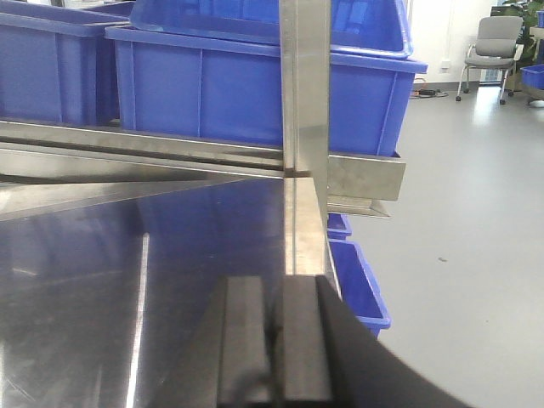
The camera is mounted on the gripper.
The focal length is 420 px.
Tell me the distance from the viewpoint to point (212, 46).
Estimated at 60.6 cm.

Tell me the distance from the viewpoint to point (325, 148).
Estimated at 58.9 cm.

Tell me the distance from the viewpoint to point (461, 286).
Estimated at 158.6 cm.

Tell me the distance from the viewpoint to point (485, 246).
Estimated at 183.8 cm.

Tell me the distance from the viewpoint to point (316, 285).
Estimated at 11.0 cm.

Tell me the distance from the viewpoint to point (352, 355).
Estimated at 8.1 cm.

